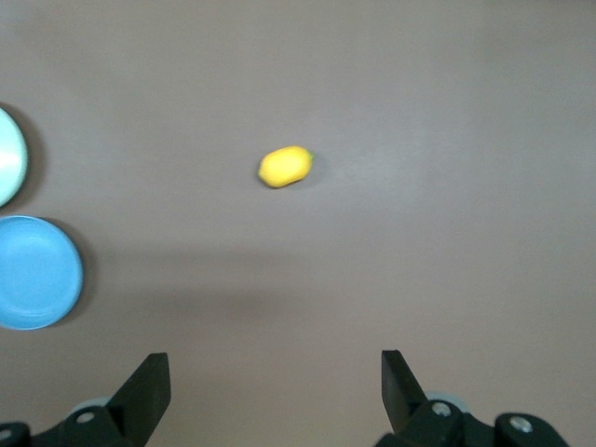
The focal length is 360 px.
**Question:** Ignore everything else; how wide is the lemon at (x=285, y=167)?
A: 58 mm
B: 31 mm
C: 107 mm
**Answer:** A

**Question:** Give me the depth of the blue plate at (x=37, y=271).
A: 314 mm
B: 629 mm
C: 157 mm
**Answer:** B

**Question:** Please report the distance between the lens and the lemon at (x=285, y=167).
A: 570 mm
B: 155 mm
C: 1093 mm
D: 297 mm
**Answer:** A

